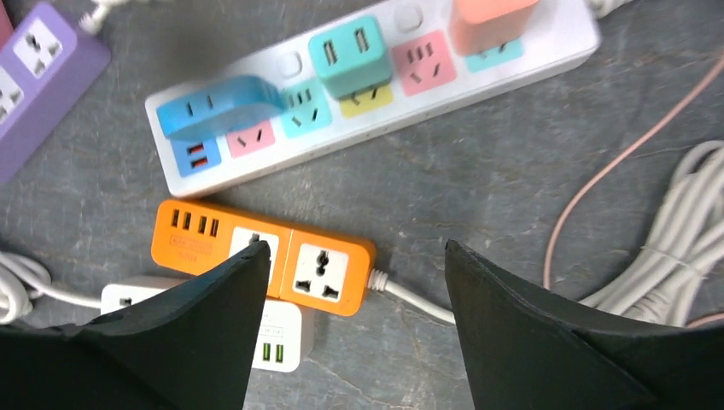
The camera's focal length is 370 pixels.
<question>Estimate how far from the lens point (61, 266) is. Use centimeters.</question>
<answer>Depth: 31.7 centimeters.</answer>
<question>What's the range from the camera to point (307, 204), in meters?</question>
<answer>Around 0.279 meters.</answer>
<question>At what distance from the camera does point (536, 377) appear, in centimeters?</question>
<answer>It's 7.3 centimeters away.</answer>
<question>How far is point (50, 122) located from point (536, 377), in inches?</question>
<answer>Approximately 15.5 inches.</answer>
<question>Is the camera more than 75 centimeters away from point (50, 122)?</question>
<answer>No</answer>
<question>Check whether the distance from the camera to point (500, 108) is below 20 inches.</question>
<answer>Yes</answer>
